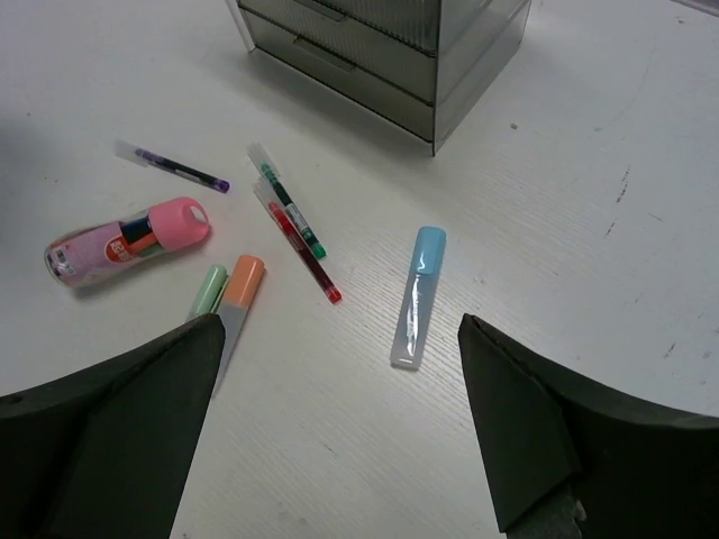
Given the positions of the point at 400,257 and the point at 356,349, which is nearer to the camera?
the point at 356,349

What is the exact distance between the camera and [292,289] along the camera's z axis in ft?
1.237

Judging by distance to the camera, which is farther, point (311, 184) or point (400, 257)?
point (311, 184)

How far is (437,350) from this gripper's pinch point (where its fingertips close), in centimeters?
20.9

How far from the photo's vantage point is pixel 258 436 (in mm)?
337

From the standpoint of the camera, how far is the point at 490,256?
0.366 metres

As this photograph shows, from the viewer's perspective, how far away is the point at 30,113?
497 millimetres

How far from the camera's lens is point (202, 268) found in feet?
1.298

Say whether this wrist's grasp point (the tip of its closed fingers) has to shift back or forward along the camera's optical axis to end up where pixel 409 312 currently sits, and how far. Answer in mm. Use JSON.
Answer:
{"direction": "forward", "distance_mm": 198}

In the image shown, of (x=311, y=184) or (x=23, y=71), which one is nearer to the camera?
(x=311, y=184)

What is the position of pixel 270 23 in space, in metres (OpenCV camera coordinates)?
(-0.086, -0.243, 0.419)

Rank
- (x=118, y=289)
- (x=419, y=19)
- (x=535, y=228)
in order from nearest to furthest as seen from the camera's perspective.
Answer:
(x=419, y=19), (x=535, y=228), (x=118, y=289)

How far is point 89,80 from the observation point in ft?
1.653

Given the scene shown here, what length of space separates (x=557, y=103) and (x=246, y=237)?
12.48 inches

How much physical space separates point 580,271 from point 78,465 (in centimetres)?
36.0

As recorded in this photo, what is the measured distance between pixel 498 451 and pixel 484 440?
1.2 cm

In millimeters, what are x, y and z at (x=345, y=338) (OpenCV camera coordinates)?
(-12, 50, 356)

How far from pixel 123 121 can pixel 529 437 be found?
0.521 meters

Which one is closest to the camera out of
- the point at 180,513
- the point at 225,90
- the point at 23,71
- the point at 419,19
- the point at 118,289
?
the point at 419,19

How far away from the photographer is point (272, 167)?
0.421 meters

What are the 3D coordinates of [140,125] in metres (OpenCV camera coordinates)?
(-0.235, -0.162, 0.468)

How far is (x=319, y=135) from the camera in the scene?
43.2 centimetres

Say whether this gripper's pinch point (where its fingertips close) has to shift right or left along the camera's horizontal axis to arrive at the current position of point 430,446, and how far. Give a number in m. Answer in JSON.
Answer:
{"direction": "right", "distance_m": 0.058}

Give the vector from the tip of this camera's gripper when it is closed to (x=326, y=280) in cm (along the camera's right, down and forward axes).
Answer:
(-2.2, -1.3, 22.0)

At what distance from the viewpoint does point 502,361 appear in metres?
0.108

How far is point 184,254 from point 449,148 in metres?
0.264

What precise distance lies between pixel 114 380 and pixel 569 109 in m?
0.440
